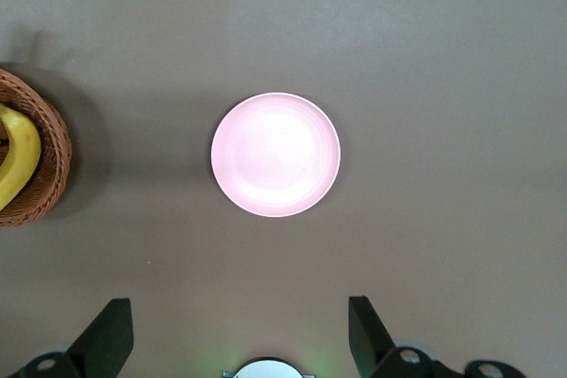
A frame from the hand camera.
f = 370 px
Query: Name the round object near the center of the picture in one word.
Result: Plate
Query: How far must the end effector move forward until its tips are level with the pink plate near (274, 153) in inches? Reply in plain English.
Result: Around 16.2 in forward.
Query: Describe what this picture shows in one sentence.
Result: A pink plate sits on a plain gray surface, with a wicker basket holding a yellow banana at the left edge and two dark gripper fingers at the bottom.
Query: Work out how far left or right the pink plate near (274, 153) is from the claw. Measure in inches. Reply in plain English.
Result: About 1.2 in right.
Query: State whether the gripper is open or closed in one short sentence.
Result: The gripper is open.
